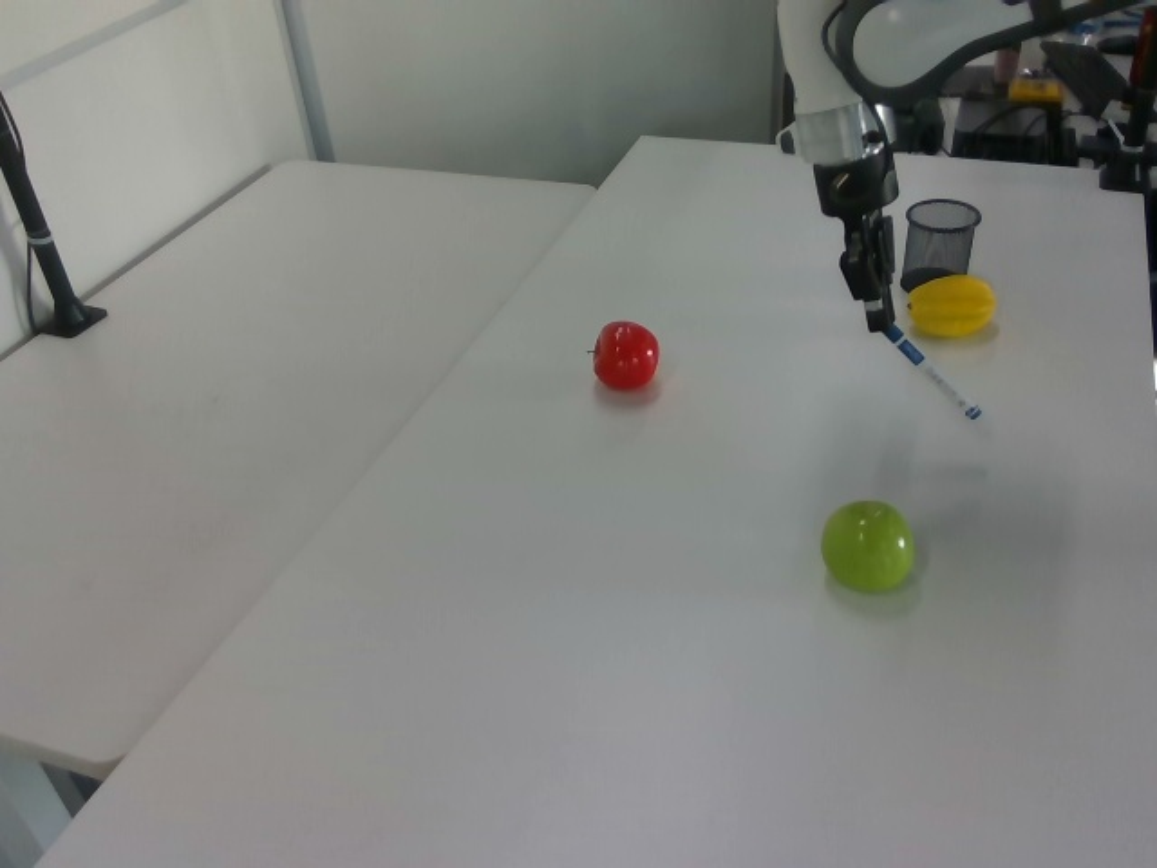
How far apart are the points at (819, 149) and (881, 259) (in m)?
0.126
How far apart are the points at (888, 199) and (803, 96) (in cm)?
12.6
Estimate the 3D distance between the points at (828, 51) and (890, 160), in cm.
12.3
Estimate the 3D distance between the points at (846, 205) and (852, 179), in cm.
2.5
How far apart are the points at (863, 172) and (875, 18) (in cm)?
18.1
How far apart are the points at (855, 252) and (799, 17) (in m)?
0.218
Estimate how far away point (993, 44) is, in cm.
85.0
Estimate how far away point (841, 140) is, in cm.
100.8
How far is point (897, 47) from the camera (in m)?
0.865
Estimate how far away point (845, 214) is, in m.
1.045
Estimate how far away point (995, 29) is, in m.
0.844
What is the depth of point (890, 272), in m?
1.111
